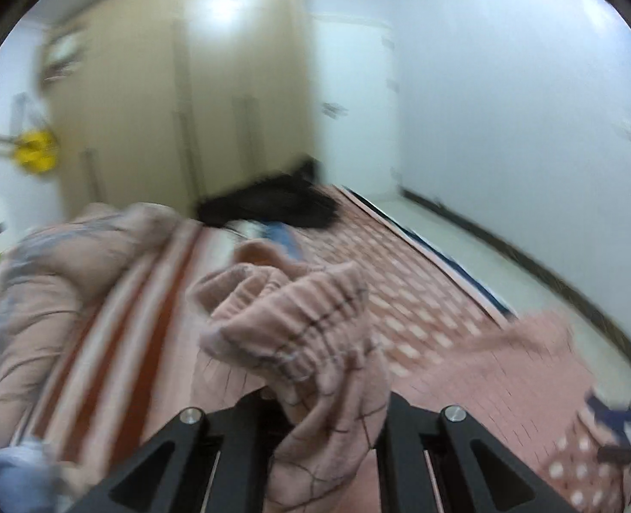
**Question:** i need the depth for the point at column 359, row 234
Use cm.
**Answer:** The point at column 359, row 234 sits about 73.0cm away.

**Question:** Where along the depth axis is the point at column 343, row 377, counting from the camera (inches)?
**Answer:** That's 2.8in.

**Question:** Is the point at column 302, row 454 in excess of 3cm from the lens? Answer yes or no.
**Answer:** yes

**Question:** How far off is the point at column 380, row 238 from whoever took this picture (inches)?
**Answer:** Approximately 27.2in.

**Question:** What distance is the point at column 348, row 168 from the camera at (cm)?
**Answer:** Somewhere near 255.6cm.

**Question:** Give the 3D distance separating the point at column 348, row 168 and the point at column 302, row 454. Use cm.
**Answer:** Looks like 269.3cm.

